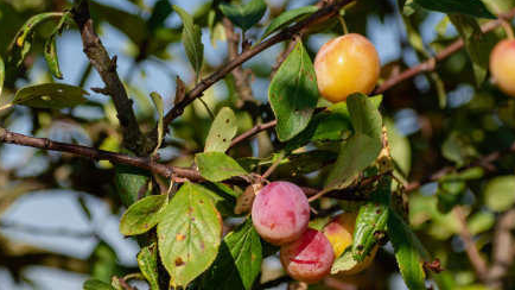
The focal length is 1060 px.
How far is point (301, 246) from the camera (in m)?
0.464
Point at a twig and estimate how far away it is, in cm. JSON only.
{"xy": [87, 151], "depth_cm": 45.9}
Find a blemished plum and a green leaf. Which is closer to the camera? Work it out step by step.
Blemished plum: pixel (347, 67), depth ≈ 51.0 cm
Green leaf: pixel (189, 234), depth ≈ 42.4 cm
Compare the depths: 42.4 < 51.0
Closer: green leaf
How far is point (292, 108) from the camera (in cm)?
47.5
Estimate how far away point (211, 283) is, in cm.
45.8
